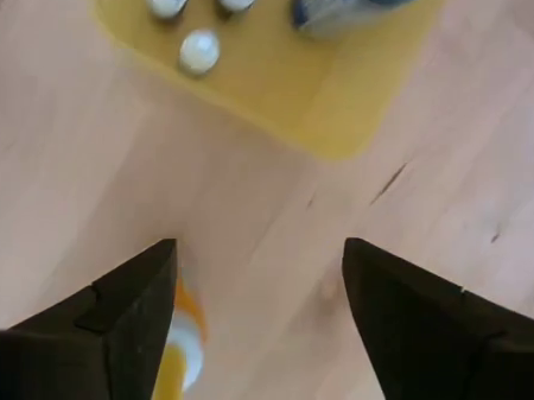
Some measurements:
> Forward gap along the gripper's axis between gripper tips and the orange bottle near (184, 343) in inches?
About 0.6 inches
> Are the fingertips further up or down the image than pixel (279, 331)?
Up
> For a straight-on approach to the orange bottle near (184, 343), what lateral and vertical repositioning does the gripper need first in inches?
0.8 inches to the left; 1.8 inches down
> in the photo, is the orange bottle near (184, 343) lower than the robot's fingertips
Yes
